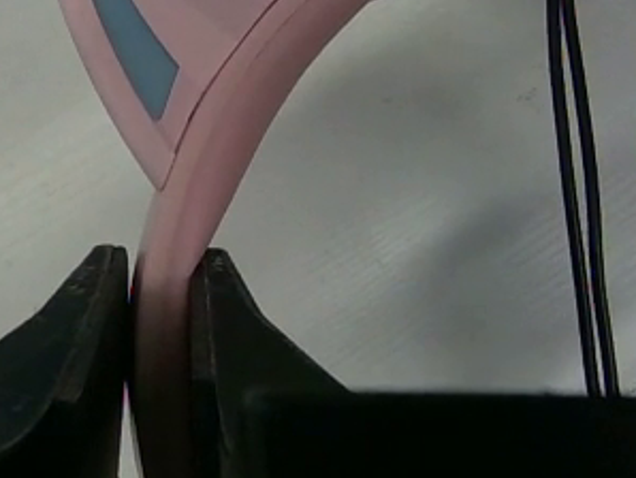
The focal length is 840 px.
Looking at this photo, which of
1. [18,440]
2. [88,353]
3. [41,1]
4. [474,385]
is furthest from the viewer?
[474,385]

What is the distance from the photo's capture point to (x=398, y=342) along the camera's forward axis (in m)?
0.329

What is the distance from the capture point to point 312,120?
32.3 centimetres

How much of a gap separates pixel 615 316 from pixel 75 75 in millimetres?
227

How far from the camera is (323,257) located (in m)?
0.325

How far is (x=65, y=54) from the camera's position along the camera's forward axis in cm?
31.0

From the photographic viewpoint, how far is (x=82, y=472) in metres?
0.085

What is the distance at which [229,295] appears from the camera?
11.7cm

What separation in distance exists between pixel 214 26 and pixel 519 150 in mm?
224

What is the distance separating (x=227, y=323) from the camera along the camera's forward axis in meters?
0.105

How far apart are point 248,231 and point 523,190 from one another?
107 millimetres

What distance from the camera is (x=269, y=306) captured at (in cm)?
32.3

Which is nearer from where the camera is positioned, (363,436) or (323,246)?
(363,436)

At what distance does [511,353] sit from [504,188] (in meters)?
0.063

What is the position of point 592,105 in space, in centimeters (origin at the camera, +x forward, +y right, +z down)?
(33.8, 10.5, -5.2)

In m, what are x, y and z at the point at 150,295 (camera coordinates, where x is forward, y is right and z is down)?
(0.125, -0.025, 0.009)

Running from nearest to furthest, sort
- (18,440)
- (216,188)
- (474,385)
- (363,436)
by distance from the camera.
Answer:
(363,436), (18,440), (216,188), (474,385)

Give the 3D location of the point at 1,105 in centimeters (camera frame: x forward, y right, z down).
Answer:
(30.7, -12.2, -5.1)

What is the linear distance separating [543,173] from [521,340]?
0.064 m

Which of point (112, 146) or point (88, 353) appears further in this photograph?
point (112, 146)

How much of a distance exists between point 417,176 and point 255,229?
2.58 inches

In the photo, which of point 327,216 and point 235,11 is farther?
point 327,216

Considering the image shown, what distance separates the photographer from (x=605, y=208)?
33.9 cm
